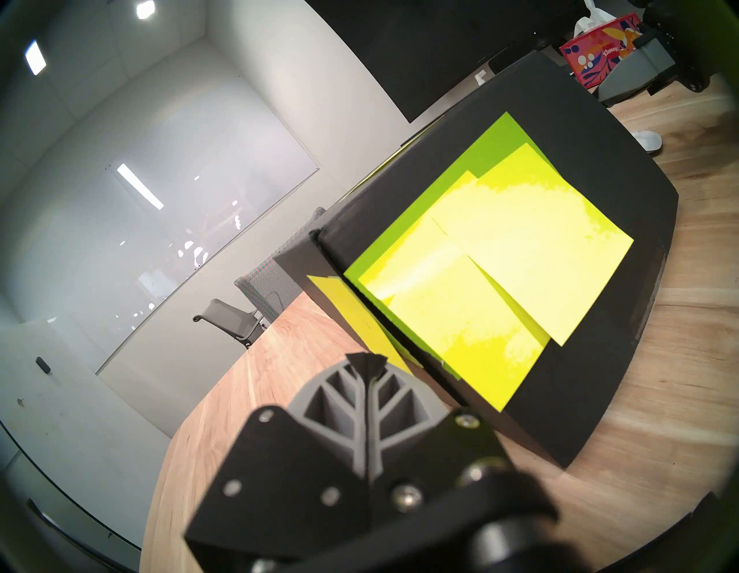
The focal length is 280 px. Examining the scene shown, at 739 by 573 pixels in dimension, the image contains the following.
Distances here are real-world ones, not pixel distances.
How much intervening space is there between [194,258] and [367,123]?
180.1cm

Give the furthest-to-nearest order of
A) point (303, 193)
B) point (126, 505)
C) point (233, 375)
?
point (303, 193) > point (126, 505) > point (233, 375)

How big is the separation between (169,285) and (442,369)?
2725 mm

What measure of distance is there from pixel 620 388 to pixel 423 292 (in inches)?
4.76

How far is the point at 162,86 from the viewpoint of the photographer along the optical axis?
83.20 inches

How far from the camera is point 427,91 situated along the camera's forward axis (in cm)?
123.8

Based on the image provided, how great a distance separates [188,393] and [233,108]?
264.3cm

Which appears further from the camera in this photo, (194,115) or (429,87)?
(194,115)

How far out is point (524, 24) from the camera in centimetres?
74.4

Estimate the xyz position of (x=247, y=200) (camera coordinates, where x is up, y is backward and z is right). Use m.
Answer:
(0.773, -2.494, -1.102)

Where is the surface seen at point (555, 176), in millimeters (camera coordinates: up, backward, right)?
(54, -131, 95)

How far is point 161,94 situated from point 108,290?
1803 mm

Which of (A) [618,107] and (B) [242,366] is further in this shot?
(B) [242,366]

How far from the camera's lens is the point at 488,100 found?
0.431 feet

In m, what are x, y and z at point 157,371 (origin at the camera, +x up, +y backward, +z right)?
(-0.751, -2.189, -1.815)

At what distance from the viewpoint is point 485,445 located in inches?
2.48

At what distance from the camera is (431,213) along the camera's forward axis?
0.12 metres

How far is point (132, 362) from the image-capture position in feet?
6.87

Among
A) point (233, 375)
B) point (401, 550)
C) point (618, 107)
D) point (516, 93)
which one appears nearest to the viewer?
point (401, 550)

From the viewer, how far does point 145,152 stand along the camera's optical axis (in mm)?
2102

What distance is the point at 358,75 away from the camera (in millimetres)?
1612

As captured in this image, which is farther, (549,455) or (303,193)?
(303,193)

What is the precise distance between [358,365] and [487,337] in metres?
0.05
